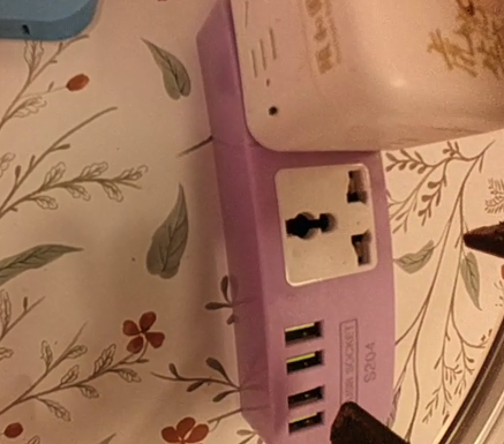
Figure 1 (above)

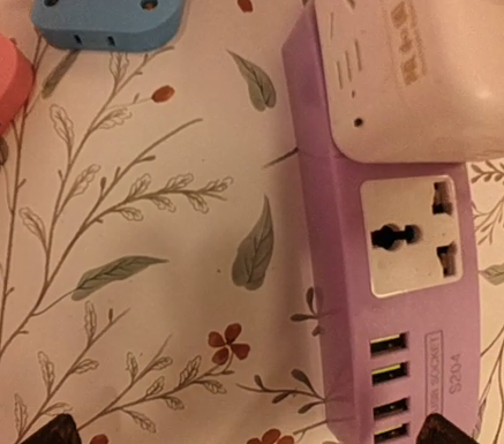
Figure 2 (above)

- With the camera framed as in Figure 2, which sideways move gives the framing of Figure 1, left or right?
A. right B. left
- A
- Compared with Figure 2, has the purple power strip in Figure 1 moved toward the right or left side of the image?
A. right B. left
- B
